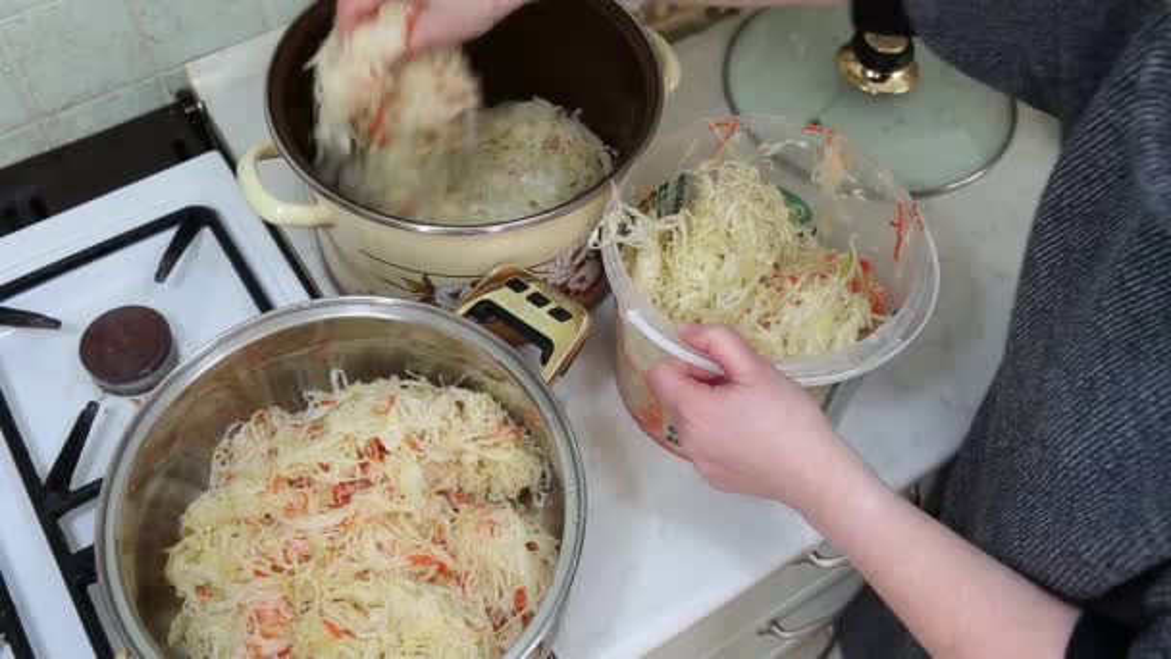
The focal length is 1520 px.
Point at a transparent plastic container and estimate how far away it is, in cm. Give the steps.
Location: (834, 220)
Endpoints: (619, 309), (911, 201)
Size in pixels = √((911 − 619)² + (309 − 201)²) = 311 px
Real size ≈ 21.6 cm
Depth = focal length × real size ÷ size in pixels = 1520 × 21.6 ÷ 311 = 105.6 cm
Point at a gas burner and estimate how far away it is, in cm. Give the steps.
Location: (128, 349)
Endpoints: (81, 359), (174, 342)
Size in pixels = √((174 − 81)² + (359 − 342)²) = 95 px
Real size ≈ 6.5 cm
Depth = focal length × real size ÷ size in pixels = 1520 × 6.5 ÷ 95 = 104.0 cm
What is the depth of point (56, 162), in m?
1.210
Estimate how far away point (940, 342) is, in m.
1.120
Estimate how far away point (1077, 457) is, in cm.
86.5
